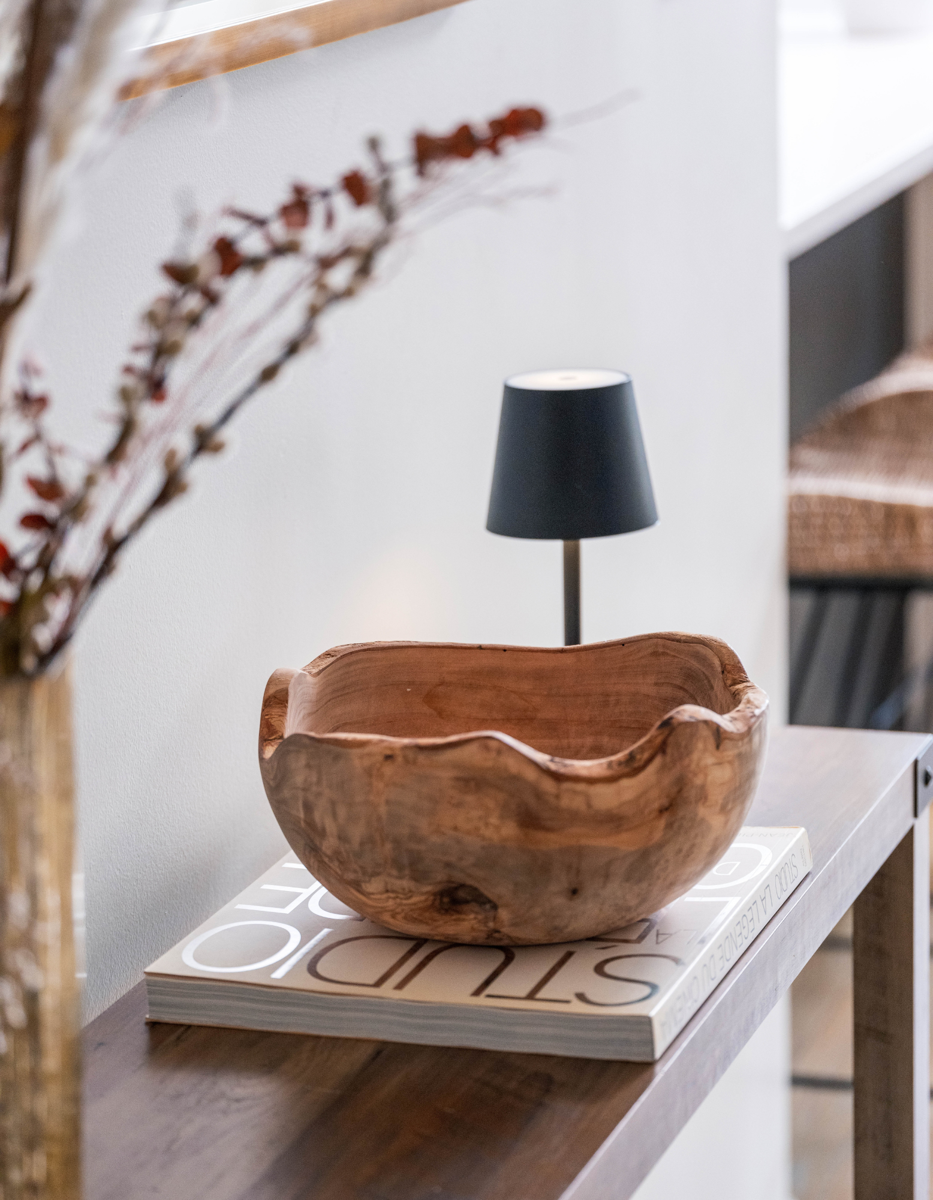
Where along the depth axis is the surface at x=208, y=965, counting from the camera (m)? Roughly 1.35 m.
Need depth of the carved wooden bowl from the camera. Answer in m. 1.23 m, roughly.
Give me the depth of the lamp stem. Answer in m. I'd say 1.74 m.
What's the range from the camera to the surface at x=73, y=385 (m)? That's 1.35 m.
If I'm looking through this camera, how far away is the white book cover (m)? 1.30 m, roughly.
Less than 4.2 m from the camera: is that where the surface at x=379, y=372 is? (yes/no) Yes.
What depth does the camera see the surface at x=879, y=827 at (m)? Its depth is about 1.64 m.
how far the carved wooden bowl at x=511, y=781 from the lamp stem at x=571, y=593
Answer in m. About 0.52 m.
